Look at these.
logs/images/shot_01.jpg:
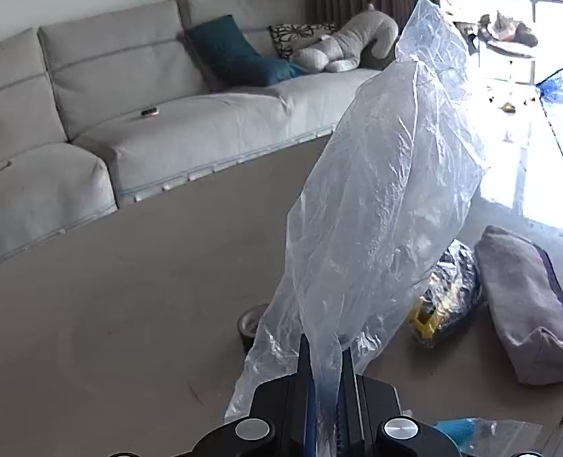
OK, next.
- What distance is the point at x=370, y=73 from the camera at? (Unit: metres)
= 1.91
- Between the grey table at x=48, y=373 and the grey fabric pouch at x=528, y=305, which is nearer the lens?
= grey fabric pouch
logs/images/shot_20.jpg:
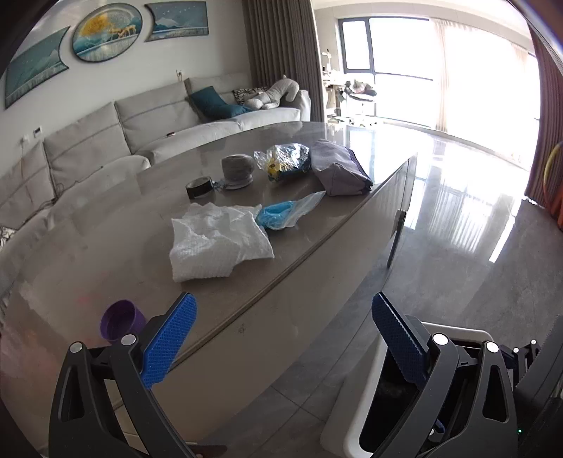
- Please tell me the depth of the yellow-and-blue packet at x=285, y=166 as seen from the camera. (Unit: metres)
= 0.32
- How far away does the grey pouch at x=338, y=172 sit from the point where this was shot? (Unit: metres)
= 0.27
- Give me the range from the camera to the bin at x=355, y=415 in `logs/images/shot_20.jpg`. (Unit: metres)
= 0.17
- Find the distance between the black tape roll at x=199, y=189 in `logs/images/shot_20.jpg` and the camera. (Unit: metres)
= 0.33
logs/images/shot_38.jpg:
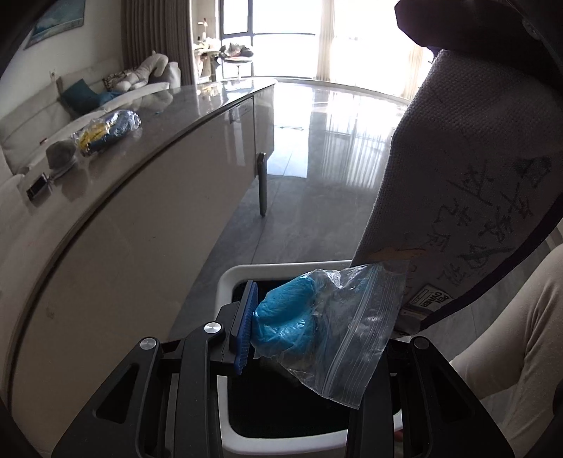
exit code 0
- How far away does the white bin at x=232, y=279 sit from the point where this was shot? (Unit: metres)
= 0.24
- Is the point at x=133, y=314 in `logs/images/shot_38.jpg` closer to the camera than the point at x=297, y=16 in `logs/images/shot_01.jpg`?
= Yep
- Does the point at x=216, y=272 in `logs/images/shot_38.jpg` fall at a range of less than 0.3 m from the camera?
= Nope
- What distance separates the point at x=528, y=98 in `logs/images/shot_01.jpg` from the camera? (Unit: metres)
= 3.04
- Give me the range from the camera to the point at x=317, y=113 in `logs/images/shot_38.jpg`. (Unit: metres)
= 1.71
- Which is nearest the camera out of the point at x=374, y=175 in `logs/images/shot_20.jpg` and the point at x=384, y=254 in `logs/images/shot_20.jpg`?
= point at x=374, y=175 in `logs/images/shot_20.jpg`
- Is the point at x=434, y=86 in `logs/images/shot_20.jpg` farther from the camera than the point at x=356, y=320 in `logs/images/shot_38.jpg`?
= Yep
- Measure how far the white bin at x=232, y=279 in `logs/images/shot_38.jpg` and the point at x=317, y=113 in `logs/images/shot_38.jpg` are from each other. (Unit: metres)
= 1.90
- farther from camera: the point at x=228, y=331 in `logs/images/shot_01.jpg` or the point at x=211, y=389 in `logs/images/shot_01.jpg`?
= point at x=228, y=331 in `logs/images/shot_01.jpg`
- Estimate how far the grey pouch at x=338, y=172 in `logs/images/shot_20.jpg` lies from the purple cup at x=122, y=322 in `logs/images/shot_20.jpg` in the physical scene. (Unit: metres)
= 0.30
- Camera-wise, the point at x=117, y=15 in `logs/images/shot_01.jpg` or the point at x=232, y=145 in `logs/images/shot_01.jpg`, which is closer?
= point at x=232, y=145 in `logs/images/shot_01.jpg`
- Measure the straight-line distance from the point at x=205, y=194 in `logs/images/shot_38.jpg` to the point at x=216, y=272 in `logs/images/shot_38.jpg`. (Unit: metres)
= 0.29
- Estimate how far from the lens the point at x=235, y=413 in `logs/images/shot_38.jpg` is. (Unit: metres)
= 0.17
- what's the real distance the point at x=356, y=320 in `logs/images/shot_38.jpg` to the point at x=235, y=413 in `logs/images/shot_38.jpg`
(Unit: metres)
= 0.20
